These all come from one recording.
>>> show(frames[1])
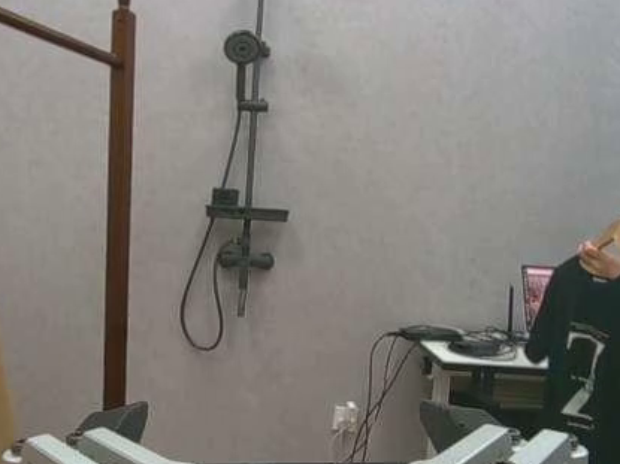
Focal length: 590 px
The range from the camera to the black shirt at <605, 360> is 1.30 meters.
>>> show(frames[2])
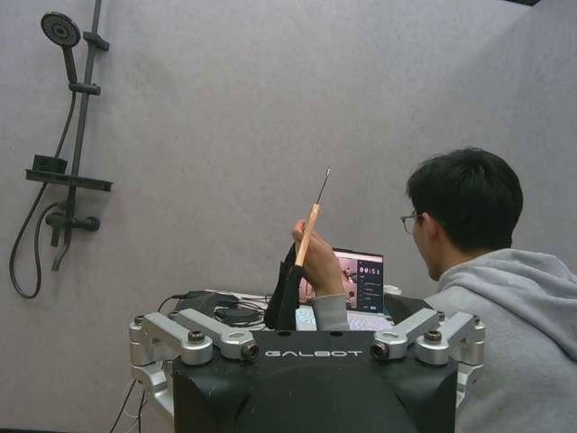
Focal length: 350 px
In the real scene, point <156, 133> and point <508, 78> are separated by 1.57 meters, point to point.
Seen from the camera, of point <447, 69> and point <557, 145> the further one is point <447, 69>.
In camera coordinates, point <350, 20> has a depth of 1.50 meters.
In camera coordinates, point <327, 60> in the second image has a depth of 1.50 meters.
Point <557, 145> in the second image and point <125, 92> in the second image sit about 1.70 meters from each other.
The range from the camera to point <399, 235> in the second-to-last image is 2.10 meters.
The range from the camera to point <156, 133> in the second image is 1.44 meters.
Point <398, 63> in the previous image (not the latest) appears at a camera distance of 2.09 meters.
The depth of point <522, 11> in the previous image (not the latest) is 2.11 meters.
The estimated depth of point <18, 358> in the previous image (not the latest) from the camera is 2.02 meters.
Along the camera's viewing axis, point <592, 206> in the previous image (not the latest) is 2.14 meters out.
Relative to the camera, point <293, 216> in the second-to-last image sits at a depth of 2.08 meters.
